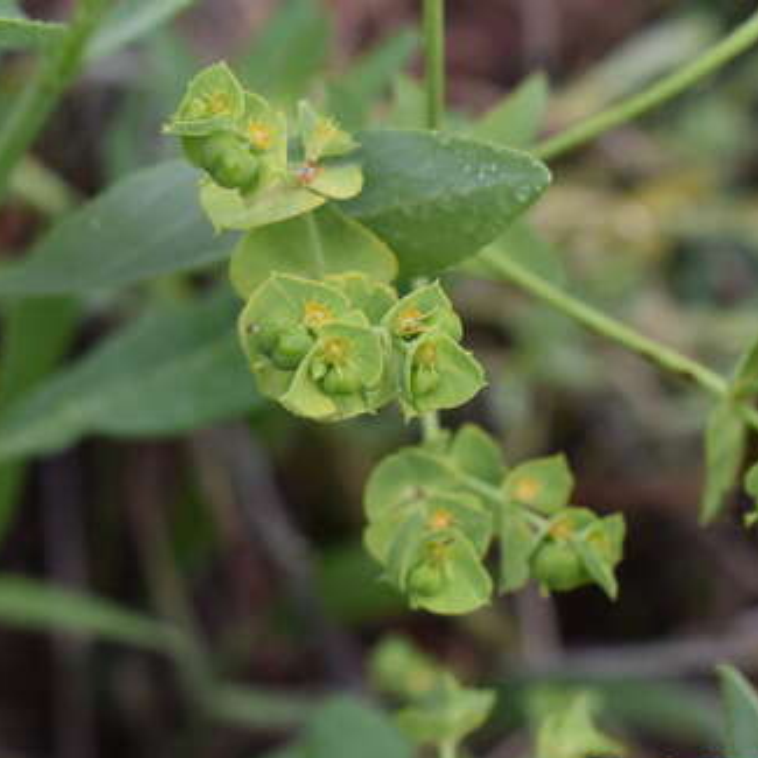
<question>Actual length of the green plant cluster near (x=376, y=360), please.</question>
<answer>close to 31 millimeters</answer>
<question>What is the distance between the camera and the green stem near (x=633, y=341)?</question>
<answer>The green stem near (x=633, y=341) sits about 119 millimeters away.</answer>
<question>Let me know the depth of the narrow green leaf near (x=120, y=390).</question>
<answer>Maybe 151 millimeters.</answer>
